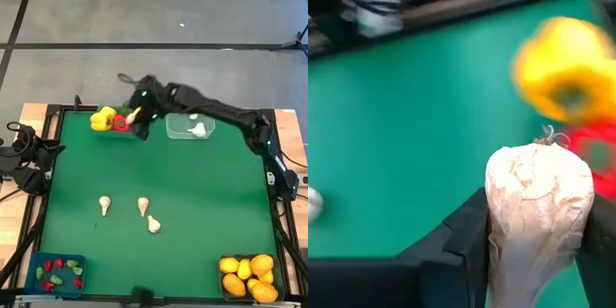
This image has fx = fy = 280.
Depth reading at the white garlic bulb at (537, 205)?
around 80 mm
